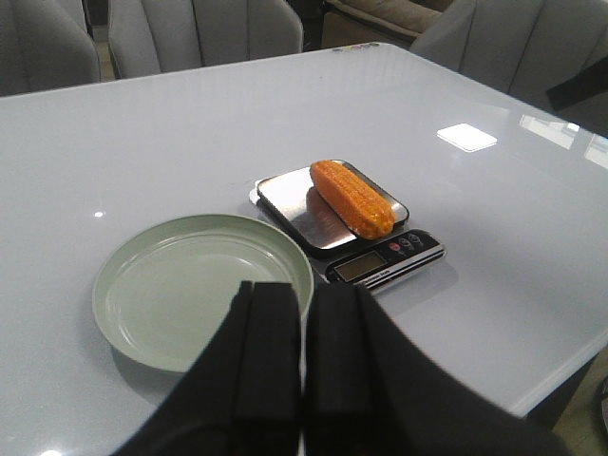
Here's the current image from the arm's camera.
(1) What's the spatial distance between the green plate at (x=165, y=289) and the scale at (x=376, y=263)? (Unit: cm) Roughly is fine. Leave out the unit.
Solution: 21
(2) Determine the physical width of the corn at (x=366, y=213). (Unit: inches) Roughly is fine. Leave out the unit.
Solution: 2
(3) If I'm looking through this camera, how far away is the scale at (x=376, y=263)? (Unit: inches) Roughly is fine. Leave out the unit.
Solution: 19
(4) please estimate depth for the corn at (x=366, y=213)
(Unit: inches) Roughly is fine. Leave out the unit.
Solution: 18
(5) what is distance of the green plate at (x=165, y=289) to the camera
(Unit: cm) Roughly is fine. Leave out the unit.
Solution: 44
